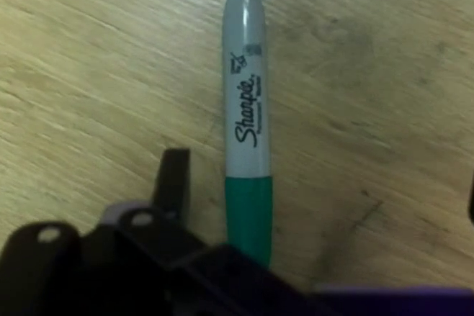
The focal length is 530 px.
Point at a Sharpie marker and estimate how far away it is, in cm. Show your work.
Position in the image: (248, 181)
Edges: (225, 128), (268, 126)
Span in pixels = sqrt((268 - 225)^2 + (128 - 126)^2) = 43 px
Real span ≈ 2.0 cm
Depth = focal length * real span / span in pixels = 530 * 2.0 / 43 = 24.7 cm
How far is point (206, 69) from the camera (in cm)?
25.4
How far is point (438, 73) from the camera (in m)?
0.253
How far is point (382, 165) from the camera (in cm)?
25.5
